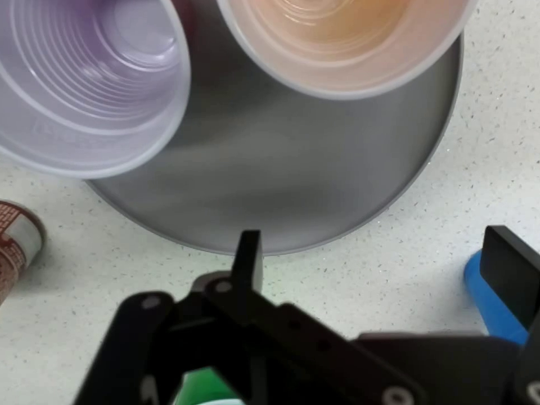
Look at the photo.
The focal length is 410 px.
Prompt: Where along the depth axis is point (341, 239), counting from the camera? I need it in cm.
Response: 34.3 cm.

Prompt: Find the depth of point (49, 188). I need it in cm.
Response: 31.1 cm.

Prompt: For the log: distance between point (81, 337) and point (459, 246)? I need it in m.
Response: 0.354 m.

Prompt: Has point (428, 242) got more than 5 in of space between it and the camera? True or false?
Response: True.

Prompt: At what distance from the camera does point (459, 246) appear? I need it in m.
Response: 0.350 m.

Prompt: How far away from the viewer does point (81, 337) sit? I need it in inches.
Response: 15.5 in.

